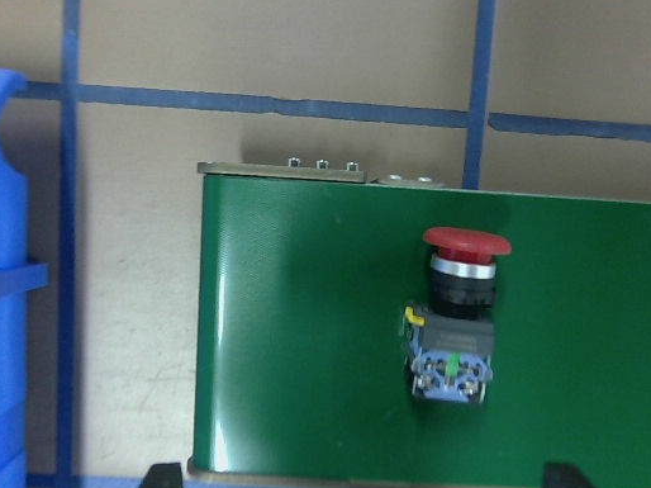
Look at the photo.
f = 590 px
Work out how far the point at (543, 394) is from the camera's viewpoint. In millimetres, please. 299
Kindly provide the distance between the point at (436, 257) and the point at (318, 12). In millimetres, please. 166
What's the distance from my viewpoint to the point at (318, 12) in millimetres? 349
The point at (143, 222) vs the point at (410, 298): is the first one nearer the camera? no
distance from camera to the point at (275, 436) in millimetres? 296
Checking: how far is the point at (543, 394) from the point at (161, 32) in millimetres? 293
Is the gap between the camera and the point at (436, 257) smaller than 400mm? yes
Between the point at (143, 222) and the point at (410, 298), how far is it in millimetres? 170
